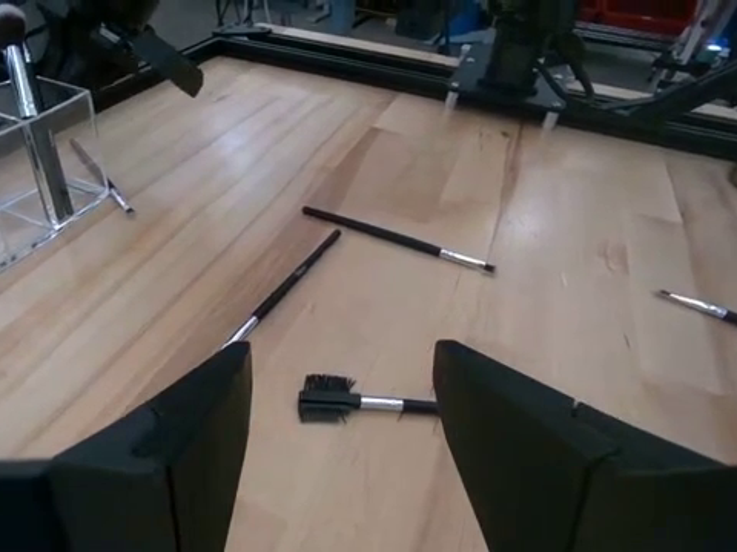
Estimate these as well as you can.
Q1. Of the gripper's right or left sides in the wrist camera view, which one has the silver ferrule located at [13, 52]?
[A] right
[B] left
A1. B

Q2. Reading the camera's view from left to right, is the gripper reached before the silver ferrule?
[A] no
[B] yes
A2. A

